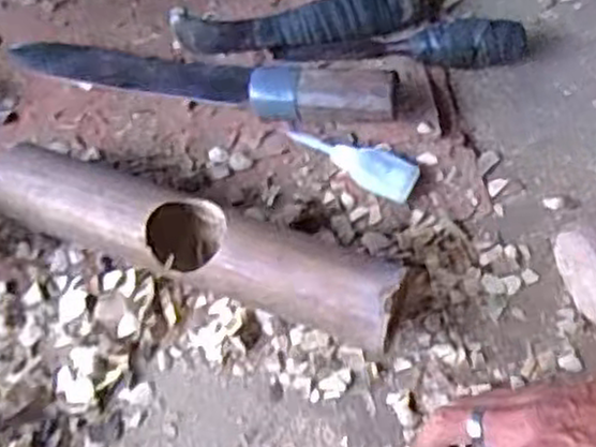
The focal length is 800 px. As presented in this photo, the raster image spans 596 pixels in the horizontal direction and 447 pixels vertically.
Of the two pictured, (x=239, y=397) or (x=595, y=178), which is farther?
(x=595, y=178)

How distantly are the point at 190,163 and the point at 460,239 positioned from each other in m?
0.201

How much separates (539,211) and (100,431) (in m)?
0.324

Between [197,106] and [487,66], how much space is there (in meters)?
0.232

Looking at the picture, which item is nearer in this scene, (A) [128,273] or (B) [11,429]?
(B) [11,429]

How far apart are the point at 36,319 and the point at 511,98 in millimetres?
381

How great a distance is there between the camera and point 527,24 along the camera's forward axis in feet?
2.167

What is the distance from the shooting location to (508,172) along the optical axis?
0.579m

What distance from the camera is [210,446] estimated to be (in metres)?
0.484

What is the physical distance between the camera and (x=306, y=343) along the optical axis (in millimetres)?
511

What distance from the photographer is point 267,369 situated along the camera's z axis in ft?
1.665

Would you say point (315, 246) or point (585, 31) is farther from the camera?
point (585, 31)

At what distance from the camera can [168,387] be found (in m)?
0.503

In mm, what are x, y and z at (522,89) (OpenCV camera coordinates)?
(180, -107, 623)

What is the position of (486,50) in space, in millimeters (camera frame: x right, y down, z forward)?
(148, -136, 612)

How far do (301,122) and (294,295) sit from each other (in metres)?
0.163

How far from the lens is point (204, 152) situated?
587mm

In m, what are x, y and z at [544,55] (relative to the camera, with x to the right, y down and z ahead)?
(0.202, -0.138, 0.635)

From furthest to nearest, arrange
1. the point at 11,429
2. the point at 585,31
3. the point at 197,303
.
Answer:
the point at 585,31
the point at 197,303
the point at 11,429

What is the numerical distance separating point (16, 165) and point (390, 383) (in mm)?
274

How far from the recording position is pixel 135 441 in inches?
19.12

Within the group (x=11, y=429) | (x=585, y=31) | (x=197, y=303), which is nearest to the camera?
(x=11, y=429)

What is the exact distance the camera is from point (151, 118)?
607mm
